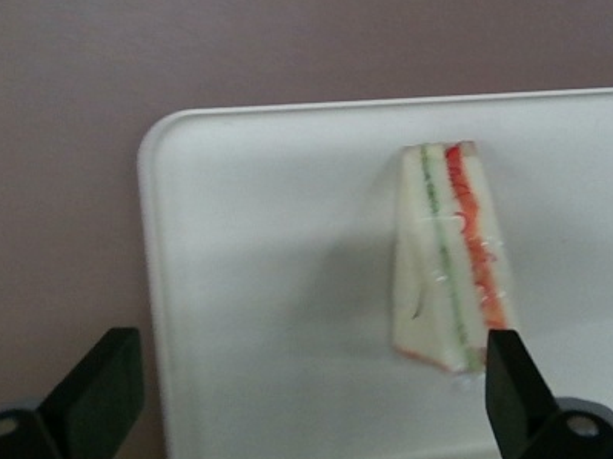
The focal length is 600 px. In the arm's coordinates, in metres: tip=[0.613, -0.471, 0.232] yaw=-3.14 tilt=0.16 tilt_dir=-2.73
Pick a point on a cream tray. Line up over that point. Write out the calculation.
Cream tray: at (268, 231)
Going straight down, the gripper lands at: (291, 193)
Offset right in the image ≈ -0.016 m
Offset up in the image ≈ -0.024 m
Image right, in the arm's axes = (cos(yaw), sin(yaw)) = (cos(-3.14), sin(-3.14)) = (-1.000, -0.002)
Image up, in the arm's axes = (-sin(yaw), cos(yaw)) = (0.002, -1.000)
Move = offset right × image right + offset up × image up = -0.016 × (-1.000, -0.002) + (-0.024) × (0.002, -1.000) = (0.016, 0.024) m
Target = tip + move = (0.613, -0.471) + (0.016, 0.024) = (0.629, -0.447) m
Length of the move = √(0.016² + 0.024²) = 0.029 m
Lined up already (within 0.02 m)? 0.029 ≥ 0.02, so no
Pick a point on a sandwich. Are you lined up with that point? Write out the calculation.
Sandwich: at (449, 254)
Going straight down, the gripper lands at: (291, 193)
Offset right in the image ≈ 0.090 m
Offset up in the image ≈ -0.031 m
Image right, in the arm's axes = (cos(yaw), sin(yaw)) = (cos(-3.14), sin(-3.14)) = (-1.000, -0.002)
Image up, in the arm's axes = (-sin(yaw), cos(yaw)) = (0.002, -1.000)
Move = offset right × image right + offset up × image up = 0.090 × (-1.000, -0.002) + (-0.031) × (0.002, -1.000) = (-0.090, 0.031) m
Target = tip + move = (0.613, -0.471) + (-0.090, 0.031) = (0.523, -0.440) m
Length of the move = √((-0.090)² + 0.031²) = 0.095 m
Lined up (within 0.02 m)? 0.095 ≥ 0.02, so no
